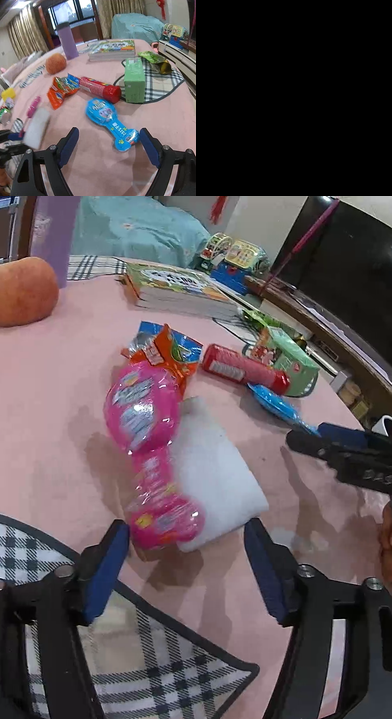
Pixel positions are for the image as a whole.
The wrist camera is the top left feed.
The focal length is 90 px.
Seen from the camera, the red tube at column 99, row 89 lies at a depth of 15.7 cm.
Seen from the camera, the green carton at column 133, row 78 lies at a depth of 12.7 cm.
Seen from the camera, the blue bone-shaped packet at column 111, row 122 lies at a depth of 12.8 cm.
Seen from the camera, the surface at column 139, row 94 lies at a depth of 13.6 cm.
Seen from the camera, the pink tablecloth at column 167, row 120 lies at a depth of 11.1 cm.
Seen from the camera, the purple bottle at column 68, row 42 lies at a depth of 35.2 cm.
